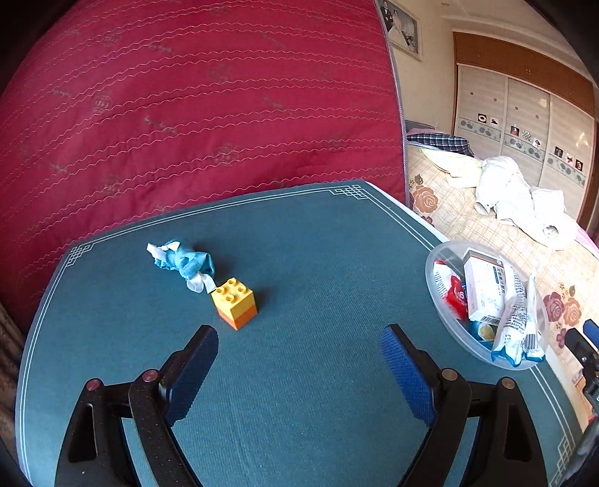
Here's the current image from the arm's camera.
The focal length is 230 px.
Relative to the camera, pixel (415, 338) sits at a depth of 221 millimetres.
The distance from pixel (283, 372) to pixel (135, 193) is 548 millimetres.
Seen from the camera, of pixel (349, 138) and pixel (308, 333) the further one is pixel (349, 138).
The image puts pixel (135, 193) at a depth of 452 millimetres.
